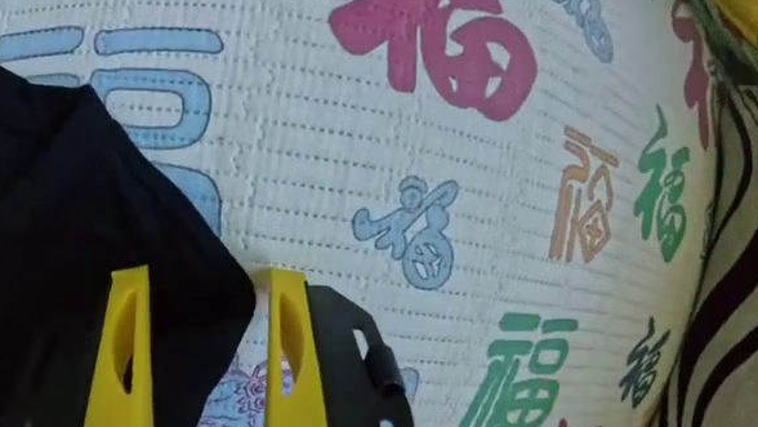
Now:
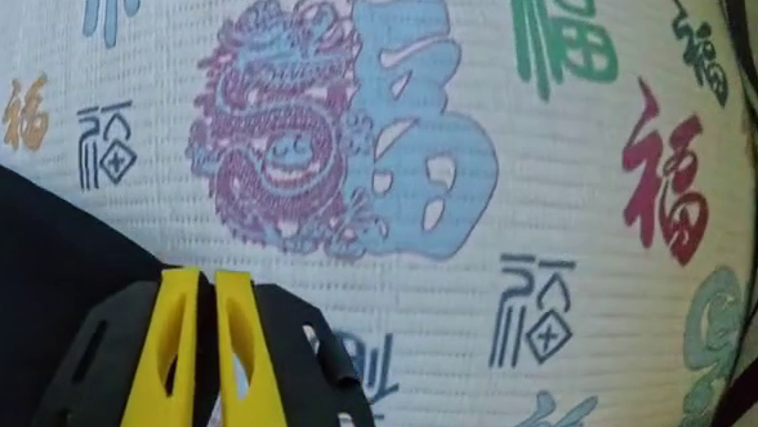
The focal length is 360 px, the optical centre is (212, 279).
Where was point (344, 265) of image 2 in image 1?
out of view
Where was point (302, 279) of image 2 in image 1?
out of view
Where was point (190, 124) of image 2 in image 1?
out of view
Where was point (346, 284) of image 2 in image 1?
out of view
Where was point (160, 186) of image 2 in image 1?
out of view
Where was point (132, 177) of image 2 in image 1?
out of view
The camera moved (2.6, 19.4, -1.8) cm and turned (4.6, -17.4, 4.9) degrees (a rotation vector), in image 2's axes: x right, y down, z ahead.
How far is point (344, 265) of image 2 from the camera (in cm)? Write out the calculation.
Same point in image 1: out of view, so can't triangulate
Depth by eye ≈ 18.1 cm
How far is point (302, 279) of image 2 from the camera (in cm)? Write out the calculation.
Same point in image 1: out of view, so can't triangulate
Depth by eye ≈ 19.1 cm
